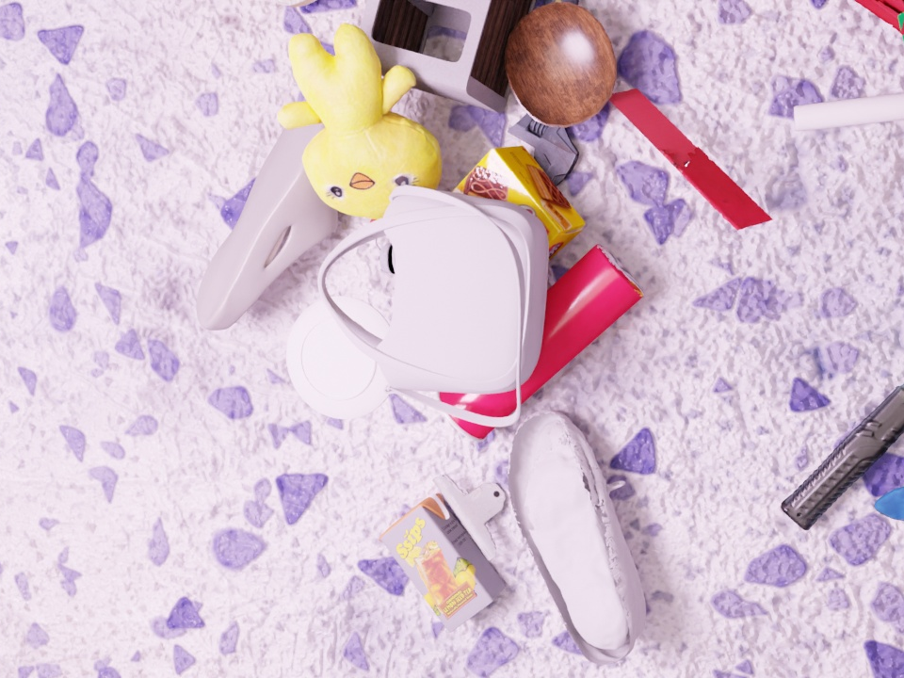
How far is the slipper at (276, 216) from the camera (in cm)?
90.7
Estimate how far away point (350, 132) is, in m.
0.763
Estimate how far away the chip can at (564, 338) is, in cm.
84.7
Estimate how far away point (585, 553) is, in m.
0.810
